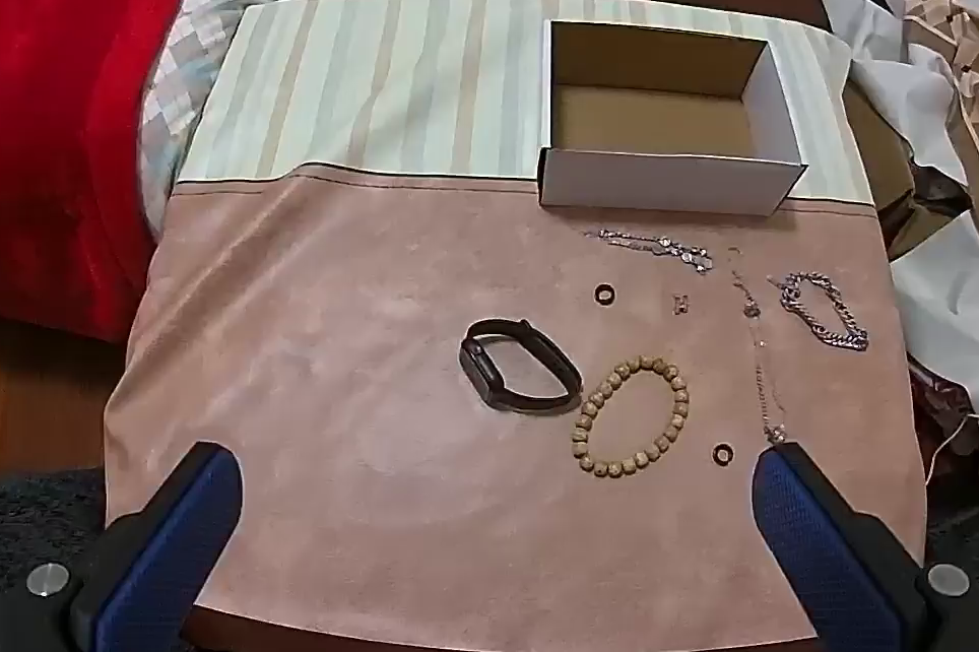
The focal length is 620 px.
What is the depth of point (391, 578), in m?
0.339
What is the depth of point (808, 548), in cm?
8.6
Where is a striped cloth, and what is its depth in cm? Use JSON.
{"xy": [389, 81], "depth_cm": 49.6}
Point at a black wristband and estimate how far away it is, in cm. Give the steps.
Position in the image: (485, 375)
Endpoints: (461, 366), (575, 366)
Apparent size = 575 - 461 = 114 px
Physical size ≈ 7.2 cm
Depth = focal length × physical size / apparent size = 620 × 7.2 / 114 = 39.2 cm
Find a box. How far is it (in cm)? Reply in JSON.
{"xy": [654, 118], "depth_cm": 48.0}
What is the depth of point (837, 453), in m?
0.365
